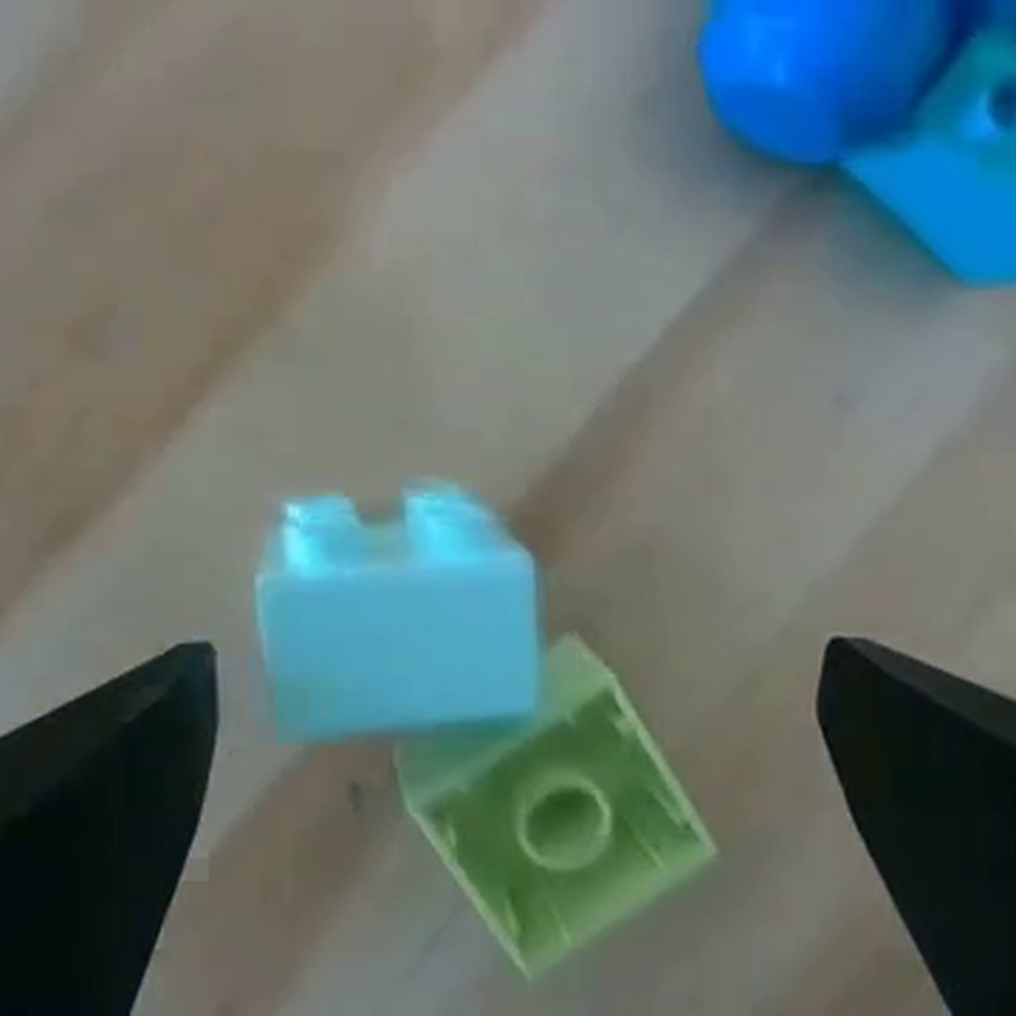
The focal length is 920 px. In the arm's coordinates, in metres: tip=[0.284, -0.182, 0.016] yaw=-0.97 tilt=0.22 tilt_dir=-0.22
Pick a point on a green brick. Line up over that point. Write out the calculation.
Green brick: pixel (543, 800)
Where the gripper would land: (527, 675)
Offset right in the picture ≈ 0.004 m
Offset up in the picture ≈ -0.020 m
Picture right, in the arm's axes = (cos(yaw), sin(yaw)) = (cos(-0.97), sin(-0.97)) = (0.565, -0.825)
Picture up, in the arm's axes = (-sin(yaw), cos(yaw)) = (0.825, 0.565)
Move = offset right × picture right + offset up × picture up = 0.004 × (0.565, -0.825) + (-0.020) × (0.825, 0.565) = (-0.014, -0.015) m
New position = tip + move = (0.284, -0.182) + (-0.014, -0.015) = (0.270, -0.197) m
Length of the move = √((-0.014)² + (-0.015)²) = 0.021 m
Lined up to begin with (within 0.02 m)? 0.021 ≥ 0.02, so no
